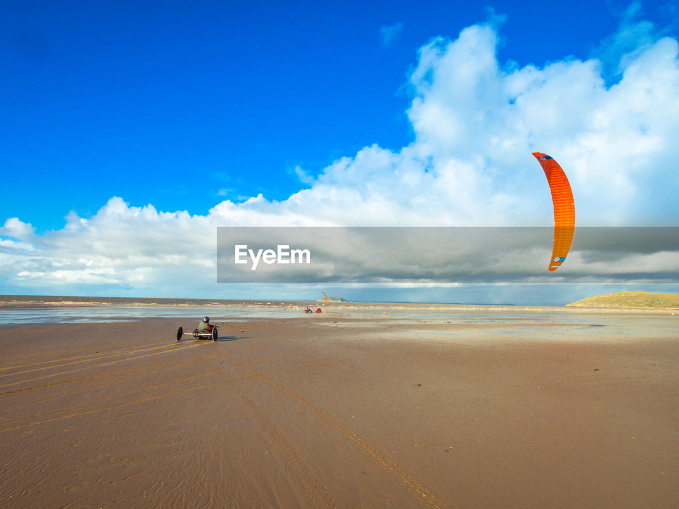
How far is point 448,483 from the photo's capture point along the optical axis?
455cm

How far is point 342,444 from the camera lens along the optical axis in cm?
567

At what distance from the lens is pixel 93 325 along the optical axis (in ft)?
86.0

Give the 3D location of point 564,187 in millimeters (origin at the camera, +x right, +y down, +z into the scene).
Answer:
(12061, -3593, 18973)

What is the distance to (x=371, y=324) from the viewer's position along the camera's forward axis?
1267 inches

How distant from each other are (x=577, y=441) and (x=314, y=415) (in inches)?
184

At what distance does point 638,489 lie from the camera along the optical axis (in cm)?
452

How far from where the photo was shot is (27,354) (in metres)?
13.4

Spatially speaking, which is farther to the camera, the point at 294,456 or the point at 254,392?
the point at 254,392

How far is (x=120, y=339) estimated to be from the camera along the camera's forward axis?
18.3 metres

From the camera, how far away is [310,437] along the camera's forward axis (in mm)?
5921

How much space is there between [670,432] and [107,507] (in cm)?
891

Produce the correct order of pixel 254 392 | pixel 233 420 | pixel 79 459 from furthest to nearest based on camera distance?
pixel 254 392
pixel 233 420
pixel 79 459

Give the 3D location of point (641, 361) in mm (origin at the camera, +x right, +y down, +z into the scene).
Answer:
(11406, 4088, 13386)

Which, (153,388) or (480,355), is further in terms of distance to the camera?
(480,355)

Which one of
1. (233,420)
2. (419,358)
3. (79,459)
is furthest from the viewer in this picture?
(419,358)

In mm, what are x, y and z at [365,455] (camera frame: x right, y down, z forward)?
(396, 3074, 5290)

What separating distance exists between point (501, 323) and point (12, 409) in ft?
117

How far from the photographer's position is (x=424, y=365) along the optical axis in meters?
12.5

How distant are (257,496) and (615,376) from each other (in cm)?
1161

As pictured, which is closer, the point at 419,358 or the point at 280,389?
the point at 280,389

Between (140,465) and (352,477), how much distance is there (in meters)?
2.99

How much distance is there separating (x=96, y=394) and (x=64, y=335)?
1577 cm
